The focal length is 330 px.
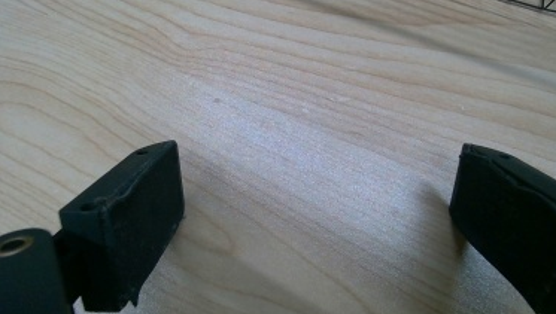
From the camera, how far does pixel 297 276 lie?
93 mm

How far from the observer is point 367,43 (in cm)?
12.8

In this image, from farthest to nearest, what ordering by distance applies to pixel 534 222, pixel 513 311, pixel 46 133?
pixel 46 133, pixel 513 311, pixel 534 222

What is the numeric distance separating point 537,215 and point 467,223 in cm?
2.3

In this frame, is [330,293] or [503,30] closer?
[330,293]

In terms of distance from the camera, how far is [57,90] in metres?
0.12

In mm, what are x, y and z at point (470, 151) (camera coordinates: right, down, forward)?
(50, -2, 81)

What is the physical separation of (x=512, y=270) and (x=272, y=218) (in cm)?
6.1

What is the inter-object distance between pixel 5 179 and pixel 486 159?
0.466 feet

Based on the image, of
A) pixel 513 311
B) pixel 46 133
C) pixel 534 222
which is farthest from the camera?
pixel 46 133

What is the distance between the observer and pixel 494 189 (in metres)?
0.07

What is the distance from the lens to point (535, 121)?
11.1cm

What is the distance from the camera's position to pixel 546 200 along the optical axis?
0.196 feet

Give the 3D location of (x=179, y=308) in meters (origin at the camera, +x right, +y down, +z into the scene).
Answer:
(-0.027, 0.041, 0.090)

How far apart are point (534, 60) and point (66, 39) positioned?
0.19m

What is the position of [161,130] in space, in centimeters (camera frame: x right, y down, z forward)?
(-4.0, -0.9, 11.4)

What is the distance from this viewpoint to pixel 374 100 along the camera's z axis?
4.60 inches

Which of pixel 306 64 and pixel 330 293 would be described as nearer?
pixel 330 293

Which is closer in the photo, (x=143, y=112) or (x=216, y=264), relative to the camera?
(x=216, y=264)

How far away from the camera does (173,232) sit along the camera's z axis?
3.74 inches

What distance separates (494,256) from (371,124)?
5.5cm

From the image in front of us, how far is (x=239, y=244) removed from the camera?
0.318 ft
